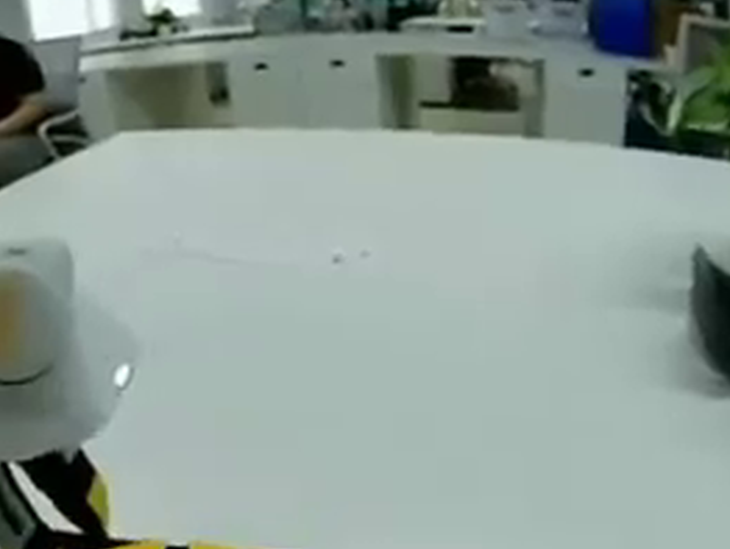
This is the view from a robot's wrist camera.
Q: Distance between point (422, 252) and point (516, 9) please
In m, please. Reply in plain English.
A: distance from point (422, 252) to point (516, 9) is roughly 2.79 metres
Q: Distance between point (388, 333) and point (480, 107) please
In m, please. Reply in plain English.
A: distance from point (388, 333) to point (480, 107) is roughly 3.11 metres
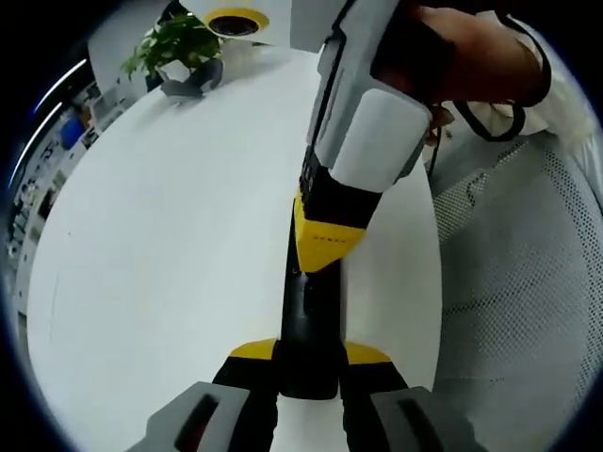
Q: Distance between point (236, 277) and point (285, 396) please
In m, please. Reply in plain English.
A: distance from point (236, 277) to point (285, 396) is roughly 0.09 metres
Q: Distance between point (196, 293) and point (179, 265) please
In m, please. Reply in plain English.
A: distance from point (196, 293) to point (179, 265) is roughly 0.03 metres
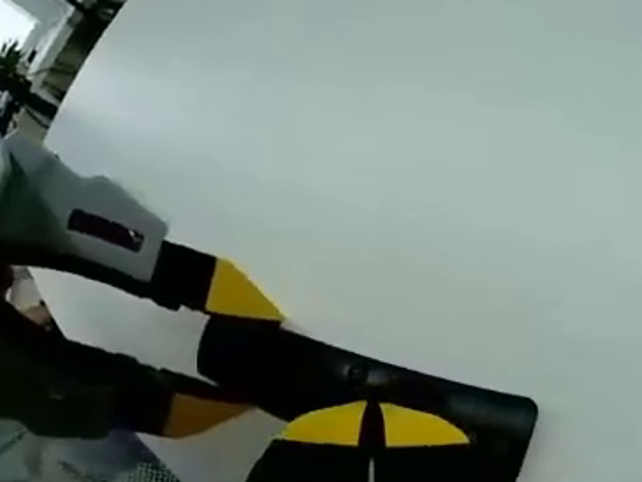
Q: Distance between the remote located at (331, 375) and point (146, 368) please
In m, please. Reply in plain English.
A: distance from the remote located at (331, 375) to point (146, 368) is roughly 0.08 metres
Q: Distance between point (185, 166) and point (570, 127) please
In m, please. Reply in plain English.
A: distance from point (185, 166) to point (570, 127) is roughly 0.23 metres
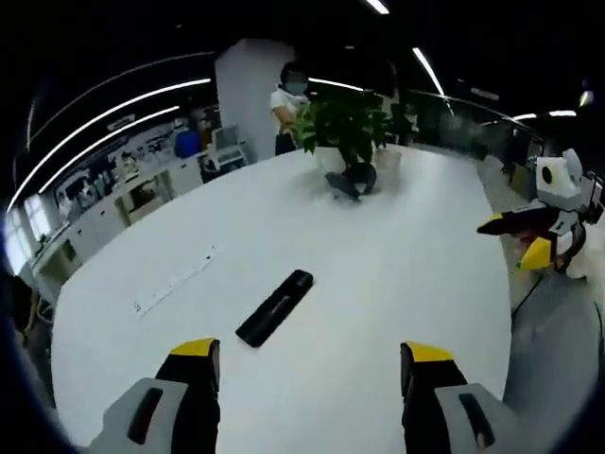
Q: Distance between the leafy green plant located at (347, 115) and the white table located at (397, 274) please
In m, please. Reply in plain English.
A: distance from the leafy green plant located at (347, 115) to the white table located at (397, 274) is roughly 0.47 metres
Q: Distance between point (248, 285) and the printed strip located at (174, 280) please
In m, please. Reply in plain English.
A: distance from point (248, 285) to the printed strip located at (174, 280) is roughly 0.18 metres
